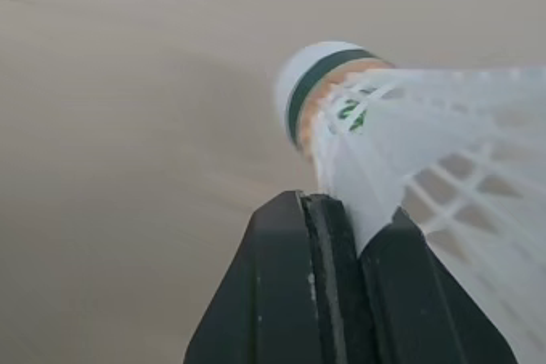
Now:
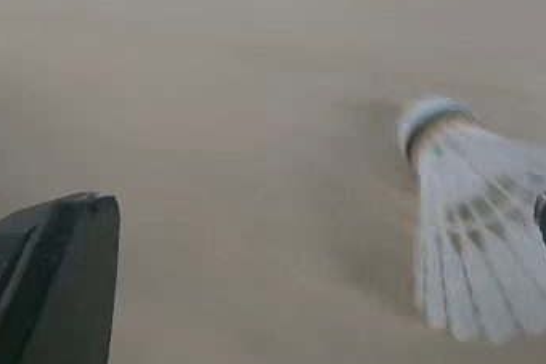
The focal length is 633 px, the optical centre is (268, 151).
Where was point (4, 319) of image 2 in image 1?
on the gripper
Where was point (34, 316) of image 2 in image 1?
on the gripper
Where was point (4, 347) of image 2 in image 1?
on the gripper
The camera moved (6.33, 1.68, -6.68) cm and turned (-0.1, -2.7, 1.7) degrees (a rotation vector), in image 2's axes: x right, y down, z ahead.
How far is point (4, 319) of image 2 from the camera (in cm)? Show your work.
Same point in image 1: it moves with the camera, so can't triangulate
Depth by eye ≈ 6.2 cm
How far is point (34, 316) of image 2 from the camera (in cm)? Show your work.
Same point in image 1: it moves with the camera, so can't triangulate
Depth by eye ≈ 6.5 cm
